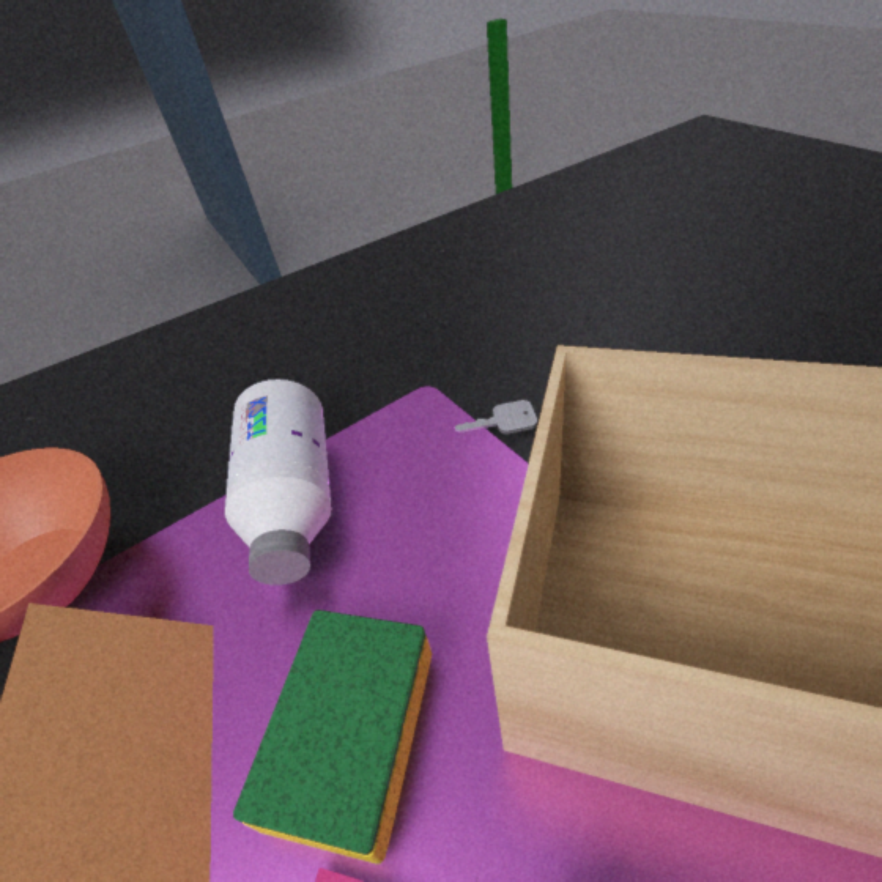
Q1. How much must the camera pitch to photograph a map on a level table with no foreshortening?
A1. 45°.

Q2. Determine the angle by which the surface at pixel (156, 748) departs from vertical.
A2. 43°.

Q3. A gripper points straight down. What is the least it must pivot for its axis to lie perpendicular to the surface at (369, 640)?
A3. 0°.

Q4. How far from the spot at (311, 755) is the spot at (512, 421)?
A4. 0.23 meters.

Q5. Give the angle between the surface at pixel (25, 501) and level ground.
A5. 55°.

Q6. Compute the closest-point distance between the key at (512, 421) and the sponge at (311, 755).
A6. 0.15 meters.

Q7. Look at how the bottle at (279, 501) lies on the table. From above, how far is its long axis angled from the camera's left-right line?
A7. 78°.

